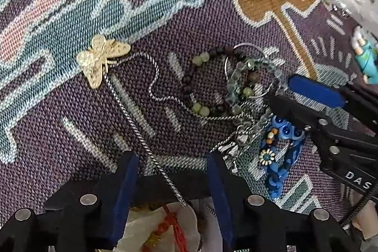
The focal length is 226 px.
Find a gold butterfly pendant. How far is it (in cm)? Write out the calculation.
Position in the image: (101, 59)
Edge pixels: (83, 75), (115, 40)
Size in the image = √((115 - 83)² + (75 - 40)²) = 47 px
Real size ≈ 3.6 cm
Depth = focal length × real size / size in the image = 226 × 3.6 / 47 = 17.3 cm
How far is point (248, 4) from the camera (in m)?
0.202
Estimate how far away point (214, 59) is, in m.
0.186
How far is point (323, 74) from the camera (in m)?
0.216
